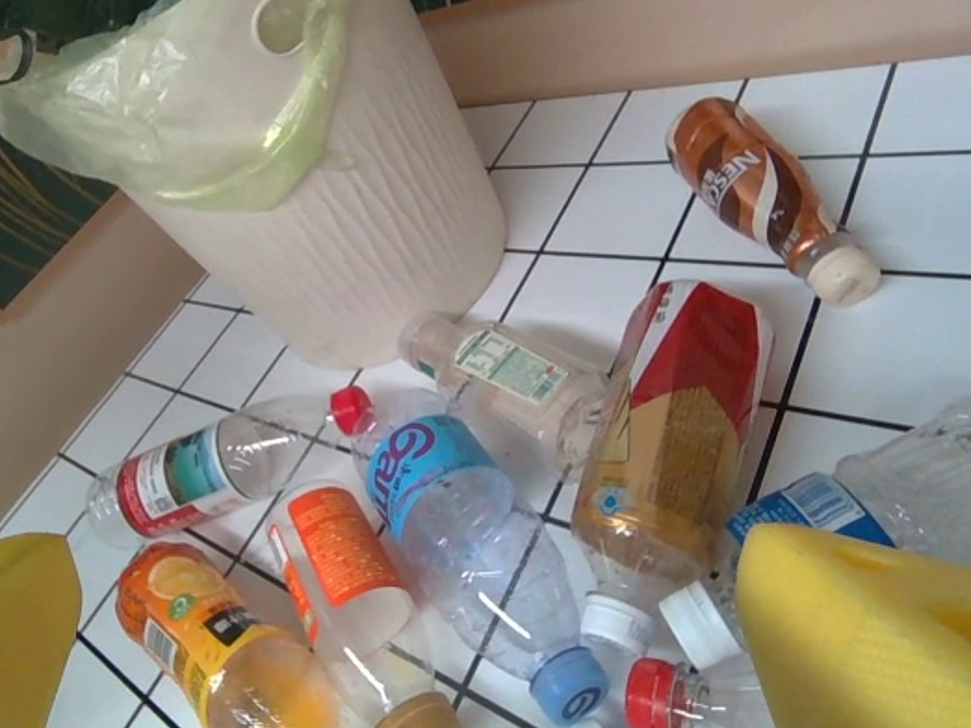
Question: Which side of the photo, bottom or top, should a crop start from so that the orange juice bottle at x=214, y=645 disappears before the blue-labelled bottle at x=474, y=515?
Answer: Bottom.

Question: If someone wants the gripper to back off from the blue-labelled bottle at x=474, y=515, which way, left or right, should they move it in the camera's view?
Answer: Left.

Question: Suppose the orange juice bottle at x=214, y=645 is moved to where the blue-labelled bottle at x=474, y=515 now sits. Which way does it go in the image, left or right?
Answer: Right.

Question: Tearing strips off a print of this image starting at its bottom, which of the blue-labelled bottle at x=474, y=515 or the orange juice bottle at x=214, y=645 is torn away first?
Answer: The orange juice bottle.

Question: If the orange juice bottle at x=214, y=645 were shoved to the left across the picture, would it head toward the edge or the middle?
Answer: The edge.

